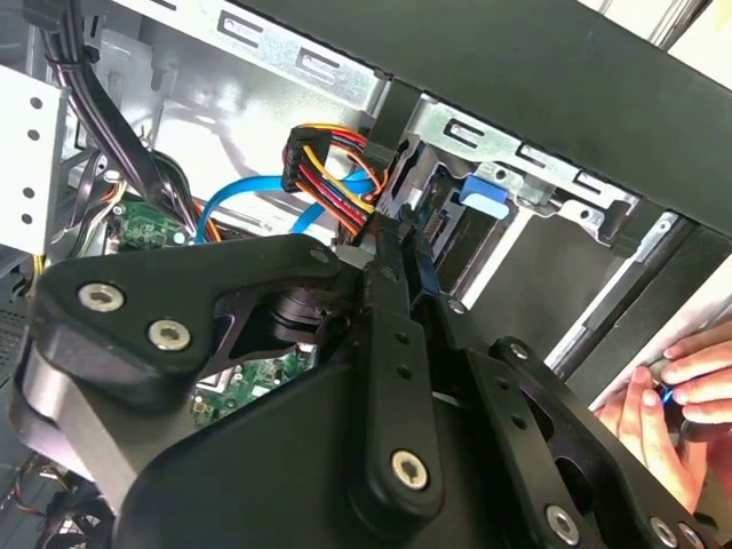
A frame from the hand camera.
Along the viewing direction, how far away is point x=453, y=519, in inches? 2.7 inches.
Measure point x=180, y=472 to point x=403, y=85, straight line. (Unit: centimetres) Around 11.2 centimetres.
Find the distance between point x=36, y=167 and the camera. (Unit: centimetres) 14.3 centimetres, roughly.
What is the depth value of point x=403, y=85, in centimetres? The camera is 12.8 centimetres from point x=403, y=85.
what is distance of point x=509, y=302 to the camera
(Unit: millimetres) It's about 261 millimetres away.
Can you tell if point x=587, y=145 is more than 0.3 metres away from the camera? No
